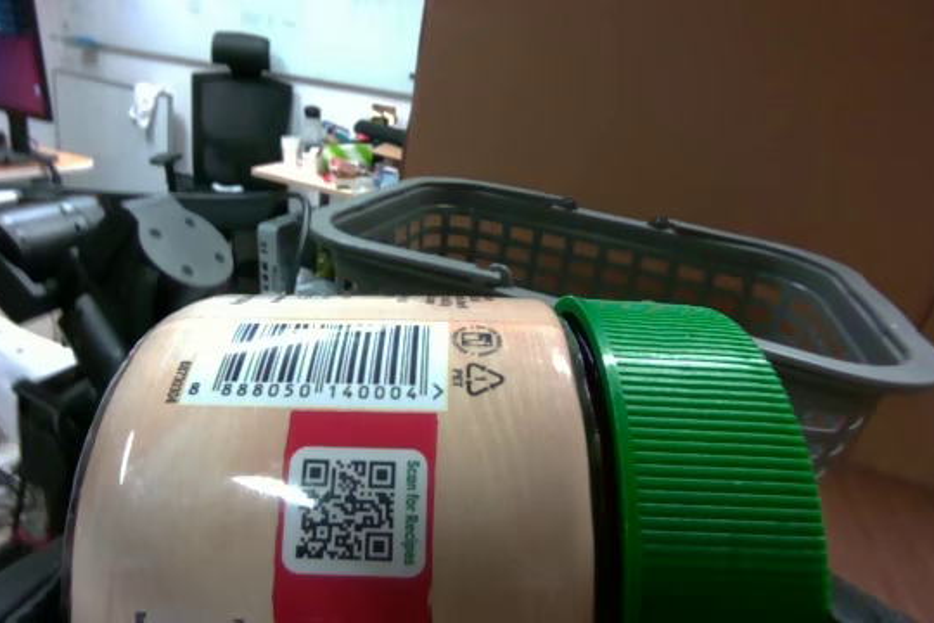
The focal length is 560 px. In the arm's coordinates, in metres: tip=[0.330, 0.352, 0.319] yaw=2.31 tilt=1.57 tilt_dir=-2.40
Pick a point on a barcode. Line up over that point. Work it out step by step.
Barcode: at (327, 364)
Going straight down, the gripper lands at: (427, 515)
Error right in the image: about -0.017 m
Error up in the image: about -0.010 m, ignoring height (the point only appears above the landing spot because of the viewpoint)
Image right, in the arm's axes = (cos(yaw), sin(yaw)) = (cos(2.31), sin(2.31)) = (-0.674, 0.739)
Image up, in the arm's axes = (-sin(yaw), cos(yaw)) = (-0.739, -0.674)
Move = error right * image right + error up * image up = -0.017 * (-0.674, 0.739) + (-0.010) * (-0.739, -0.674) = (0.019, -0.006) m
Target = tip + move = (0.330, 0.352) + (0.019, -0.006) = (0.349, 0.346) m
Length of the move = sqrt(0.019^2 + (-0.006)^2) = 0.01992 m
Lined up before the move (within 0.02 m)? 0.01992 < 0.02, so yes
